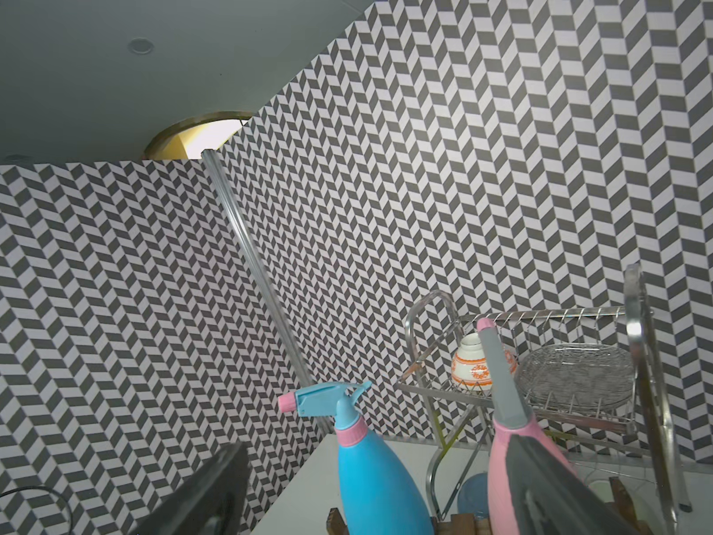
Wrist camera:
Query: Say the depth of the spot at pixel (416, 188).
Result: Approx. 23.8 inches
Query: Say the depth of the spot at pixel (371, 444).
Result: Approx. 11.1 inches
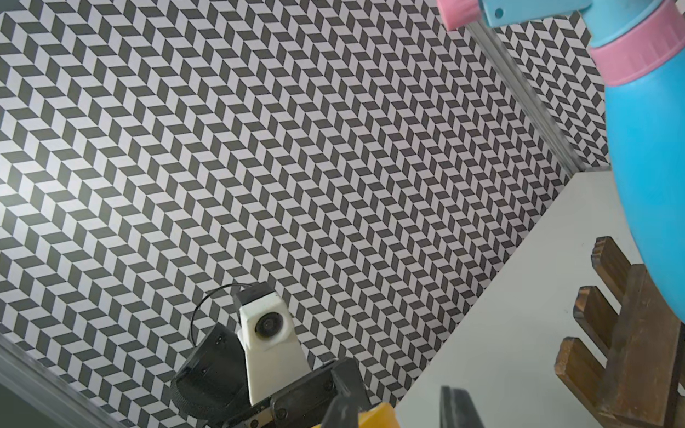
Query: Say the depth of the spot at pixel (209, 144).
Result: Approx. 26.2 inches
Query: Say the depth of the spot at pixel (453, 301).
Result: Approx. 31.7 inches
